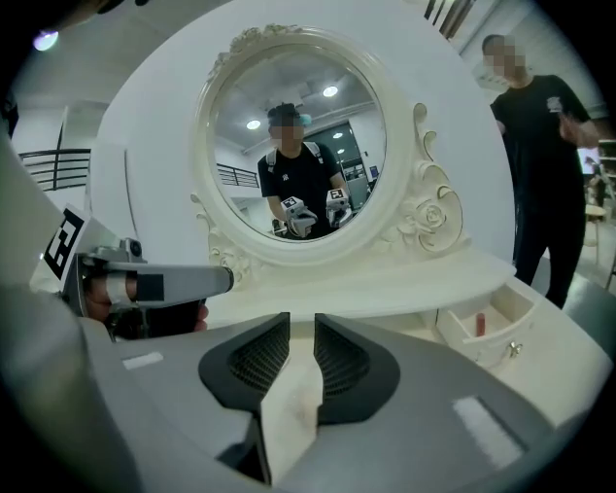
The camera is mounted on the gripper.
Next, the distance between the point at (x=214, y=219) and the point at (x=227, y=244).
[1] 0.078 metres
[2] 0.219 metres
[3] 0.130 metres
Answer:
1
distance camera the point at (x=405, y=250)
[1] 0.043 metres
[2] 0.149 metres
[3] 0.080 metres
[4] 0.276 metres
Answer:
4
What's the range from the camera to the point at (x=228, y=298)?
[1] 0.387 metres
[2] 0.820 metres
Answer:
1
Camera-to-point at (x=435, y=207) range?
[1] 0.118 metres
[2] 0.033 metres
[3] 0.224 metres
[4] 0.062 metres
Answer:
3
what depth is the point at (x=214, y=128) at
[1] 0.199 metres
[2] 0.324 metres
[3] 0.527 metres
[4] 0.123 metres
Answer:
2
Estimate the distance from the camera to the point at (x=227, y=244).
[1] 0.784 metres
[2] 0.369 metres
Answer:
2
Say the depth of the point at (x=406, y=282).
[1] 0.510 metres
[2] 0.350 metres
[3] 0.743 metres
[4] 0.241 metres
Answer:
4
